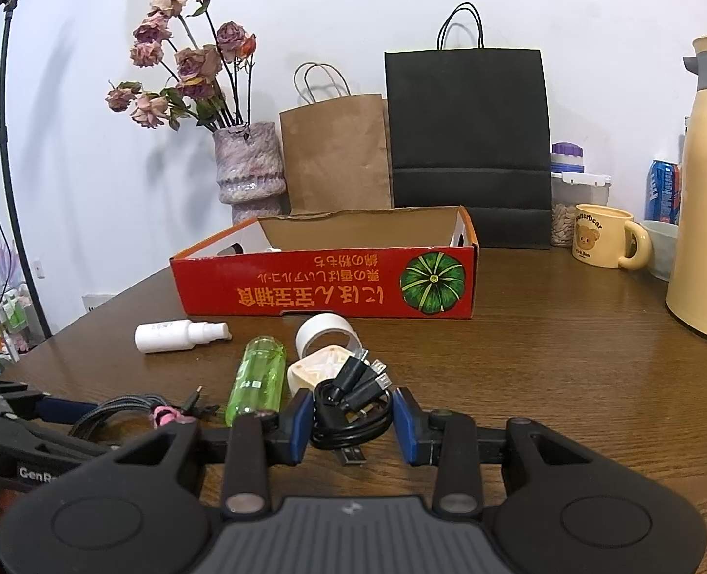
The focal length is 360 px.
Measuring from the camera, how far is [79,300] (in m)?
1.139

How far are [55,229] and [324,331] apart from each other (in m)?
1.425

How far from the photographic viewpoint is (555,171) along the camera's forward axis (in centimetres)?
49.0

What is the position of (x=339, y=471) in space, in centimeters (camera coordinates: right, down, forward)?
(-0.8, 10.0, 17.8)

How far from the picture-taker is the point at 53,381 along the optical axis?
0.279 metres

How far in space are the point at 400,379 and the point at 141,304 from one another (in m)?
0.405

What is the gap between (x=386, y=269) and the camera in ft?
1.068

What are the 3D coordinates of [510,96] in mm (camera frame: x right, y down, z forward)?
(237, -294, 459)

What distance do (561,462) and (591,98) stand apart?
707 mm

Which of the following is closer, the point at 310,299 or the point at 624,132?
the point at 310,299

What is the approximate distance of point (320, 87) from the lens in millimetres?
642

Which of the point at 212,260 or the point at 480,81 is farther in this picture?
the point at 480,81

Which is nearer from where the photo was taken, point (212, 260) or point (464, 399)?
point (464, 399)

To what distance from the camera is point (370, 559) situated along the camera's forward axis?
1.61 inches

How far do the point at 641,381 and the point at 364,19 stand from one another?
719 millimetres

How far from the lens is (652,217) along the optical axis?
1.682ft

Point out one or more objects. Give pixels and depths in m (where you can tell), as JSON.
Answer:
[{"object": "bundled black cable", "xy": [353, 413]}, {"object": "bear mug", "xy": [601, 240], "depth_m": 0.418}, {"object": "black bag", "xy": [467, 130], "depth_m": 0.501}, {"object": "brown paper bag", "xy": [336, 155], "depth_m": 0.622}]

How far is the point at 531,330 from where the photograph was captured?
0.976 ft
